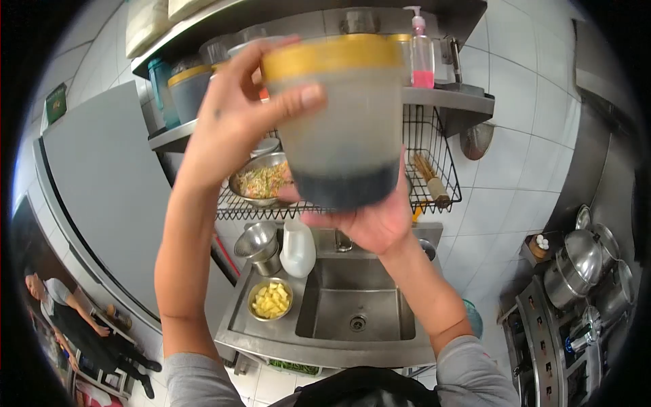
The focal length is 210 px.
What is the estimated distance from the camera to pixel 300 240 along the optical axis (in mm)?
826

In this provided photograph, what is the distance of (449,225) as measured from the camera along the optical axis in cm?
88.9

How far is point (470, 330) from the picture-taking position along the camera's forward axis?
0.28 m

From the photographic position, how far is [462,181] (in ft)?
2.42

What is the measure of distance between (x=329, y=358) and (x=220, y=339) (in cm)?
43.4

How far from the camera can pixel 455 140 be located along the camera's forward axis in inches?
26.00

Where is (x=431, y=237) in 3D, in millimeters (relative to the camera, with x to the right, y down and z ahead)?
(476, 110, 883)

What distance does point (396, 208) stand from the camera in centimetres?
25.7

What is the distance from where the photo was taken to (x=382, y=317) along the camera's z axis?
967 millimetres

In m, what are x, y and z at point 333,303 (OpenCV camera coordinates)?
(0.018, 0.503, 1.096)

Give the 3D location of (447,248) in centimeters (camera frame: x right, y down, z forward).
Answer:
(62.7, 18.0, 97.3)

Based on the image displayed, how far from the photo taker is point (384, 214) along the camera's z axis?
0.26 metres

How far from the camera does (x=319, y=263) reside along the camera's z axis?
1.07 metres
